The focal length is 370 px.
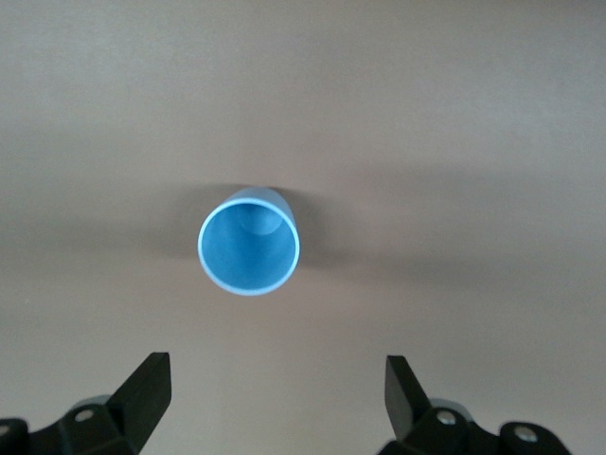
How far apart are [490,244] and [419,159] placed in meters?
0.12

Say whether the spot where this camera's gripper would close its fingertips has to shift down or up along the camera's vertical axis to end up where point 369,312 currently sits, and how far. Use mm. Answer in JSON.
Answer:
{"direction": "down", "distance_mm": 35}

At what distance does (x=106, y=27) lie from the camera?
12.67 inches

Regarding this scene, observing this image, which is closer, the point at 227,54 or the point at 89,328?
the point at 227,54

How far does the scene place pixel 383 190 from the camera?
1.225 feet

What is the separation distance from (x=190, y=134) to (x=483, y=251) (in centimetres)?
32.8

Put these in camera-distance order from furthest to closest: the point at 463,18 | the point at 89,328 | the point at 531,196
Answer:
the point at 89,328
the point at 531,196
the point at 463,18

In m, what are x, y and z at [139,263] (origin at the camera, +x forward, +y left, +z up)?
(0.393, 0.178, -0.038)

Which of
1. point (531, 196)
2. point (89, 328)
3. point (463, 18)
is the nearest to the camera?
point (463, 18)

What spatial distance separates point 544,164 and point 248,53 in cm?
31.2

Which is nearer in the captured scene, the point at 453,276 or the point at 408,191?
the point at 408,191

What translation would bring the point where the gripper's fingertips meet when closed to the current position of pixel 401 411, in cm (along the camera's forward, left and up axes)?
(-4.2, -4.3, -0.1)

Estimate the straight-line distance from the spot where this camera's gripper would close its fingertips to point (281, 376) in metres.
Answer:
0.30

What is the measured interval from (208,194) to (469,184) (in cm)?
26.6

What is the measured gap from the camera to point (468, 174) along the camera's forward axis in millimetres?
370

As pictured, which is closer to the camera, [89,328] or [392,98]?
[392,98]

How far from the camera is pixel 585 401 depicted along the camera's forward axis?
46.3cm

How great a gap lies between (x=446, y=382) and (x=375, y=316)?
0.13m

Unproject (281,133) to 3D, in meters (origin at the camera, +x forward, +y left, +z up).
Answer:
(0.354, 0.023, 0.092)

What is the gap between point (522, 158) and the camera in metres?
0.37

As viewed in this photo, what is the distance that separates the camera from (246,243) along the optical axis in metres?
0.36

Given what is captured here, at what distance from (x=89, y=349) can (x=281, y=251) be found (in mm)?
273

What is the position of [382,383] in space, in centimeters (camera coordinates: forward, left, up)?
(44.8, -9.4, -18.9)

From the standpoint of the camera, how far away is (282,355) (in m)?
0.43

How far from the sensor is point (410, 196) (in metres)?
0.38

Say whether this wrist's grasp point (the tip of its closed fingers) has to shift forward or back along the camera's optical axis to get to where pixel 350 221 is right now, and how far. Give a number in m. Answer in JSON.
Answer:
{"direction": "forward", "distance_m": 0.220}

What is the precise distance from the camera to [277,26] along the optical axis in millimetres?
325
